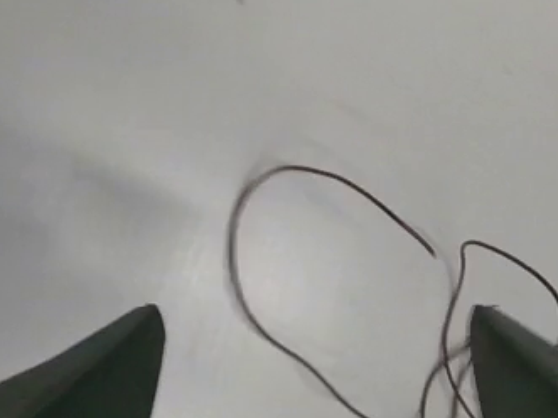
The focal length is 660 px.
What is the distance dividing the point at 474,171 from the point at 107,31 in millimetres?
173

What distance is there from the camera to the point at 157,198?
250mm

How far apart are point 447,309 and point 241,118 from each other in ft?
0.437

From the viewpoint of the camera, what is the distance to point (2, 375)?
0.233 metres

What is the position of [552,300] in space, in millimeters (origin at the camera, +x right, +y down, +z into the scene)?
(142, 48, 334)

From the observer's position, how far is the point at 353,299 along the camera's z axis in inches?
11.28

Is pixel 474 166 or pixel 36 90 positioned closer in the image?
pixel 36 90

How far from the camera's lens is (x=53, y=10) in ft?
0.765

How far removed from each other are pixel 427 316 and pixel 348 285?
46mm

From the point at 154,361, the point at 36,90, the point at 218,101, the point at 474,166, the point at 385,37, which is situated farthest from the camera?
the point at 474,166

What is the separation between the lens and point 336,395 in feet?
0.939

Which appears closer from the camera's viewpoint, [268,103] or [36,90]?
[36,90]

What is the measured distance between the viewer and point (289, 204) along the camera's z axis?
0.891ft

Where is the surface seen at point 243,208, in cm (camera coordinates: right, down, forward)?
(-1.4, 0.0, 26.4)

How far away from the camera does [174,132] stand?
25.2 cm

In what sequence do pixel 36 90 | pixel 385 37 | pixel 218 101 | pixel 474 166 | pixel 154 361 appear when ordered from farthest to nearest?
pixel 474 166, pixel 385 37, pixel 218 101, pixel 36 90, pixel 154 361

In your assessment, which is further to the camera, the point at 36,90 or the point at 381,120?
the point at 381,120

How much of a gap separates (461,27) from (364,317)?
0.454 ft

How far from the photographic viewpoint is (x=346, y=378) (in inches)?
11.32

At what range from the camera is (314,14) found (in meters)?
0.271

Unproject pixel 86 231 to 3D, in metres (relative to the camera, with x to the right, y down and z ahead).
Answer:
(-0.068, 0.008, 0.241)
